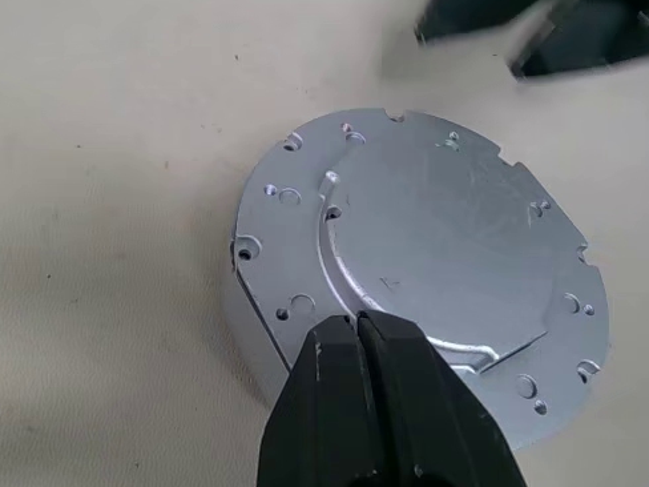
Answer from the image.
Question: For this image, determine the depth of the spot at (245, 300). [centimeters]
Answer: approx. 11.2 cm

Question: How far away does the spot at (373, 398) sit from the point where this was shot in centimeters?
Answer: approx. 6.9 cm

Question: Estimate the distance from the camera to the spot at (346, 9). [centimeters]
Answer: approx. 19.0 cm

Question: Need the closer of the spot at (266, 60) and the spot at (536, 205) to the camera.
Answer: the spot at (536, 205)

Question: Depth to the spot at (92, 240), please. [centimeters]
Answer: approx. 12.2 cm

